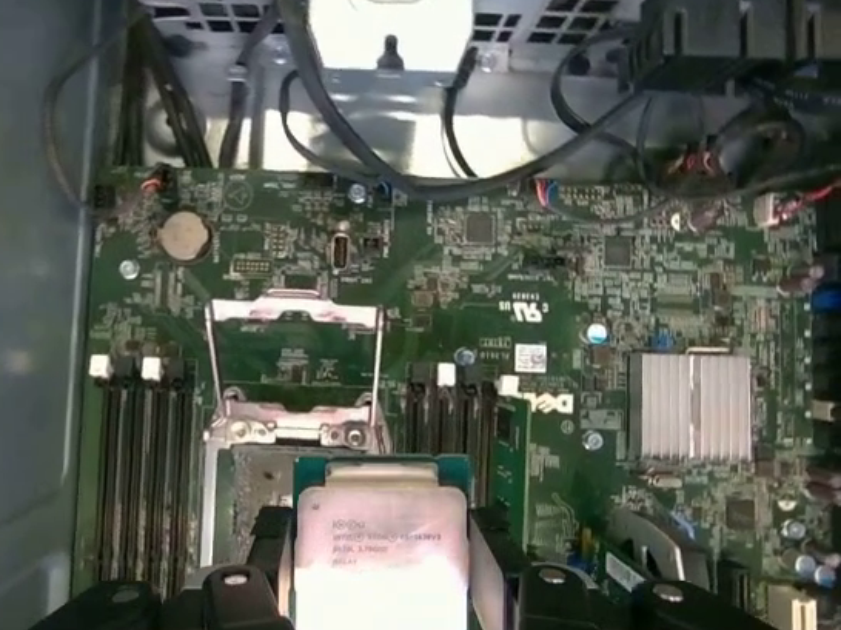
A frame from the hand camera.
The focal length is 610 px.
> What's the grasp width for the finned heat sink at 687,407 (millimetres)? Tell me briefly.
Around 49 mm across.
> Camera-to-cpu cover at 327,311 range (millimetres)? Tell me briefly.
231 mm or so.
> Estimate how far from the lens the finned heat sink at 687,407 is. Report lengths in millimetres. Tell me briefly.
240 mm or so.
